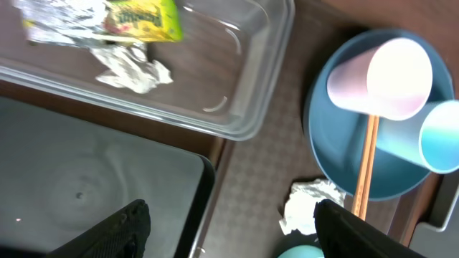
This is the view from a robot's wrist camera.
The vertical direction in the picture that takes the tissue at pixel (x=133, y=70) to the yellow-green wrapper at pixel (x=140, y=17) is up.
Horizontally, the tissue at pixel (x=133, y=70) falls on this side of the gripper in the photo: left
With respect to the yellow-green wrapper at pixel (x=140, y=17), the fingertips show up on the right side of the frame.
